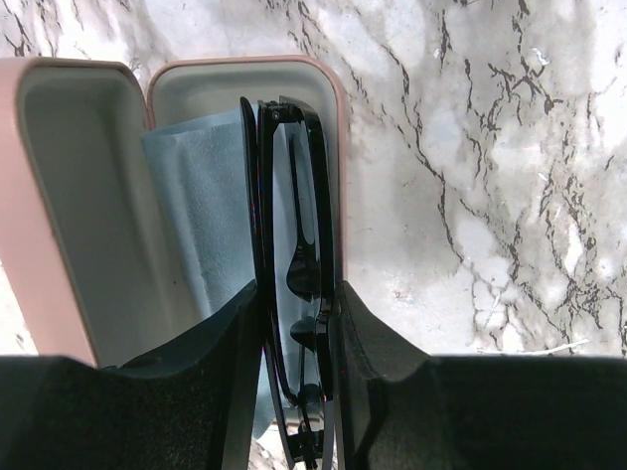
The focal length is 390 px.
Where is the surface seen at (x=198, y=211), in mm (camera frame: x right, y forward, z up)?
(-44, 149, 9)

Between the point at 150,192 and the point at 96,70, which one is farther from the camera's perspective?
the point at 150,192

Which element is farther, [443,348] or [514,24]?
[443,348]

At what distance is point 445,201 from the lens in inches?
5.76

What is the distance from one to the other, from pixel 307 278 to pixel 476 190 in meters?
0.071

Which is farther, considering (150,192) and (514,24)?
(150,192)

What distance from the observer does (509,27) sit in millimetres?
121

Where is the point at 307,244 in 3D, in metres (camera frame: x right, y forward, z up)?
(-0.002, 0.130, -0.003)

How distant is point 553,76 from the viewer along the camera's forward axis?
0.407 ft

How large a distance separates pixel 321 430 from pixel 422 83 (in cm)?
13.4

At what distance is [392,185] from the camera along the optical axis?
0.484ft

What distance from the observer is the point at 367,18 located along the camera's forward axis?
0.419ft

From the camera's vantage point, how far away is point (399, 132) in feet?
0.458

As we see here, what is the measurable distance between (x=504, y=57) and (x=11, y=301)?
0.855 feet

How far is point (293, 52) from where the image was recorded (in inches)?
5.34

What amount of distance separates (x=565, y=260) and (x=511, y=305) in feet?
0.089

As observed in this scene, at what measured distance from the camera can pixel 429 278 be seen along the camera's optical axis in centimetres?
16.0
